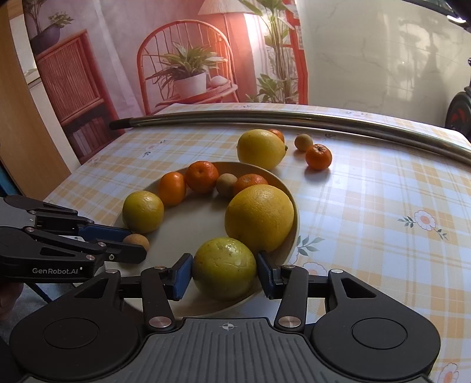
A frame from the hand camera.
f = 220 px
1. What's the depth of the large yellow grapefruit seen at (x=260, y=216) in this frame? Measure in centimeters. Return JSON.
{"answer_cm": 16.1}
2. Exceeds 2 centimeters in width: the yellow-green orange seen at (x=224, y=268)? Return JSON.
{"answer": true}
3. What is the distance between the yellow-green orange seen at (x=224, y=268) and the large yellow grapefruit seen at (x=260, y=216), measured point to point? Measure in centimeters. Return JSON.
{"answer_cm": 5.6}
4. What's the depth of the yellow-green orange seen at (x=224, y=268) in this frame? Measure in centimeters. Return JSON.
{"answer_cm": 12.1}
